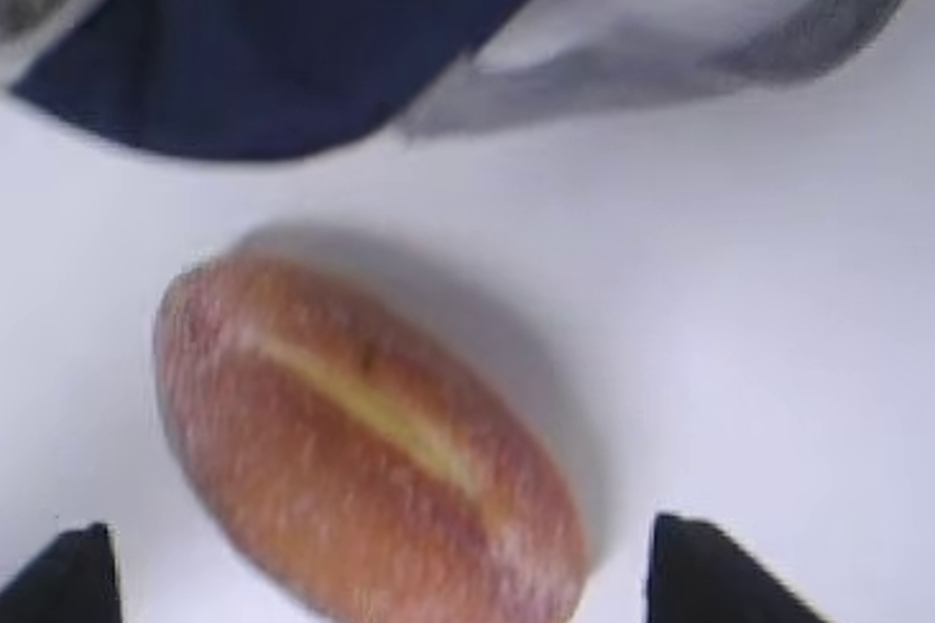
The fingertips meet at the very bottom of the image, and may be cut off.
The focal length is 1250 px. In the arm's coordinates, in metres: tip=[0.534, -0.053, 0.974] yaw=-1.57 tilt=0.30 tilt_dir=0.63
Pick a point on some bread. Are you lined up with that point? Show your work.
Bread: pixel (348, 453)
Where the gripper would land: (505, 311)
Offset right in the picture ≈ -0.029 m
Offset up in the picture ≈ -0.022 m
Picture right, in the arm's axes = (cos(yaw), sin(yaw)) = (cos(-1.57), sin(-1.57)) = (0.001, -1.000)
Picture up, in the arm's axes = (-sin(yaw), cos(yaw)) = (1.000, 0.001)
Move = offset right × picture right + offset up × picture up = -0.029 × (0.001, -1.000) + (-0.022) × (1.000, 0.001) = (-0.022, 0.029) m
New position = tip + move = (0.534, -0.053) + (-0.022, 0.029) = (0.512, -0.024) m
Length of the move = √((-0.022)² + 0.029²) = 0.036 m
Lined up (within 0.02 m)? 0.036 ≥ 0.02, so no
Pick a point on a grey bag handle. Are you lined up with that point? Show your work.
Grey bag handle: pixel (637, 65)
Where the gripper would land: (505, 311)
Offset right in the picture ≈ 0.029 m
Offset up in the picture ≈ 0.058 m
Picture right, in the arm's axes = (cos(yaw), sin(yaw)) = (cos(-1.57), sin(-1.57)) = (0.001, -1.000)
Picture up, in the arm's axes = (-sin(yaw), cos(yaw)) = (1.000, 0.001)
Move = offset right × picture right + offset up × picture up = 0.029 × (0.001, -1.000) + 0.058 × (1.000, 0.001) = (0.058, -0.029) m
New position = tip + move = (0.534, -0.053) + (0.058, -0.029) = (0.592, -0.082) m
Length of the move = √(0.058² + (-0.029)²) = 0.065 m
Lined up (within 0.02 m)? 0.065 ≥ 0.02, so no
